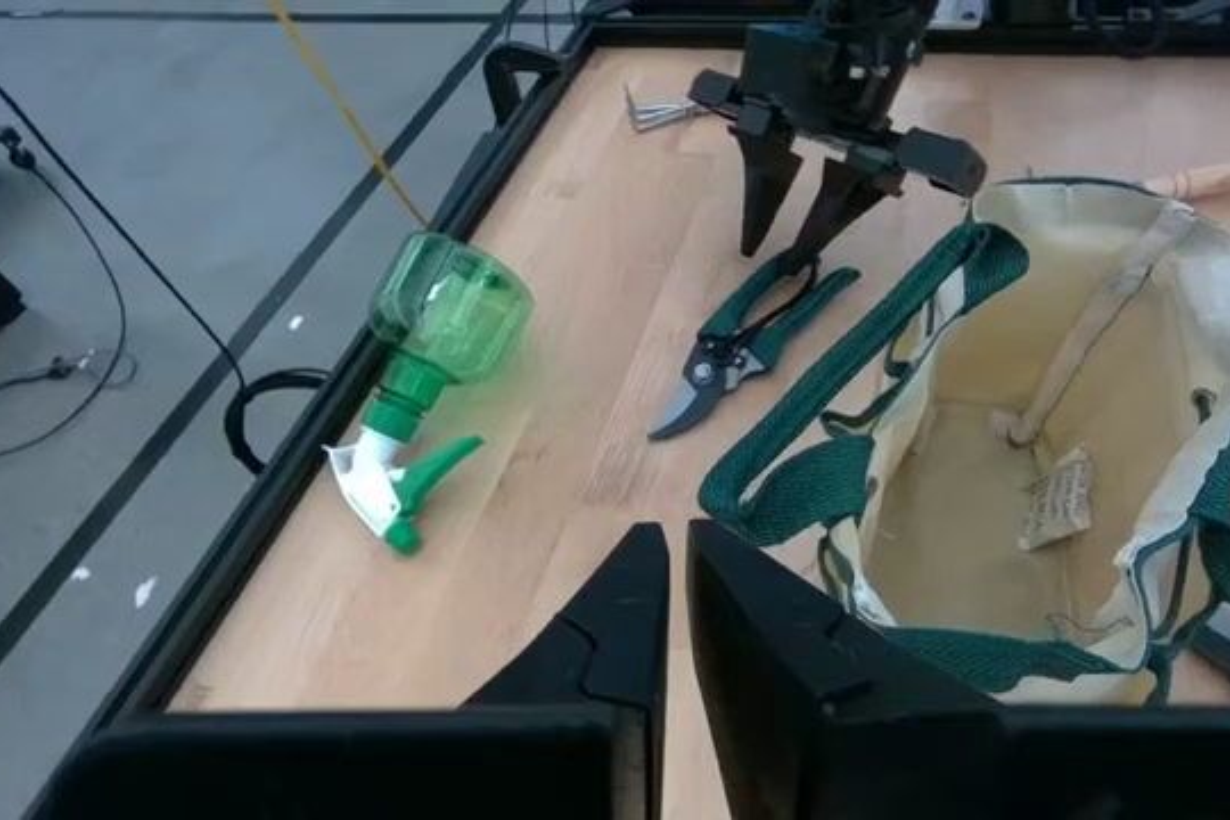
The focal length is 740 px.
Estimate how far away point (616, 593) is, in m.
0.080
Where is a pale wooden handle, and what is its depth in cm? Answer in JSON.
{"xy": [1208, 181], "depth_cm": 44.6}
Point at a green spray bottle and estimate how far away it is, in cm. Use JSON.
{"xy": [452, 304], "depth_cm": 41.7}
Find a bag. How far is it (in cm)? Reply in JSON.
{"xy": [1060, 331], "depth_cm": 31.1}
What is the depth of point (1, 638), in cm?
142.1
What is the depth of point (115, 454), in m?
1.673
